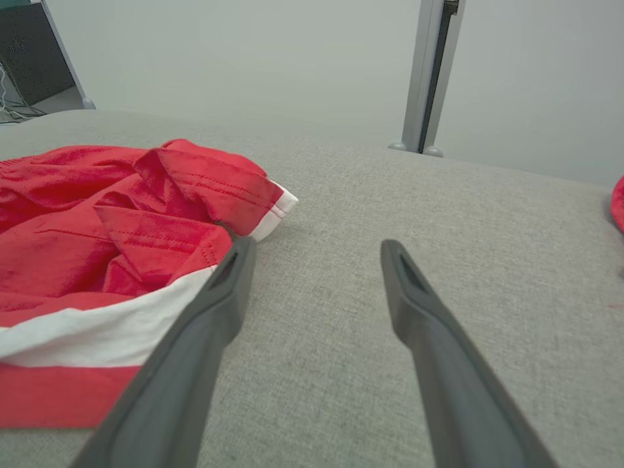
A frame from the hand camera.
Operator: Where along the depth axis is the garment located at (77,260), counting from the camera? No need to be exact.
Robot: 180 mm
Operator: what's the gap in depth from the spot at pixel (57,144) to the spot at pixel (506,71)
No need to be exact.
Robot: 90 mm
Operator: Is the spot at pixel (103,153) less than 430 mm out from the lens?
Robot: yes
Operator: Depth reading at the spot at pixel (374,212)? No need to be exact.
Robot: 256 mm
Operator: For this image, determine the depth of the spot at pixel (397,271). No need to be exact.
Robot: 92 mm
Operator: How distant is the spot at pixel (374,212) from the garment located at (77,260)? No need to be exact.
Robot: 200 mm
Operator: How far is the spot at pixel (57,144) from the spot at pixel (103,153)? No need to be exact.
Robot: 203 mm
